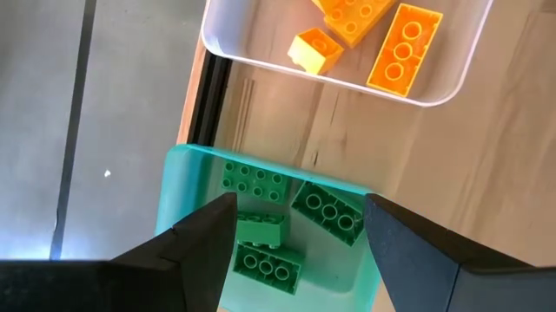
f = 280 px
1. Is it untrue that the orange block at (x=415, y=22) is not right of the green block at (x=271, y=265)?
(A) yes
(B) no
A
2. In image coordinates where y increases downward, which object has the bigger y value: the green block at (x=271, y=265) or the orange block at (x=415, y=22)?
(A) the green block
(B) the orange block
A
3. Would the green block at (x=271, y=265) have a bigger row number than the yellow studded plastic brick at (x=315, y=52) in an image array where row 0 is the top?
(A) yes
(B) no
A
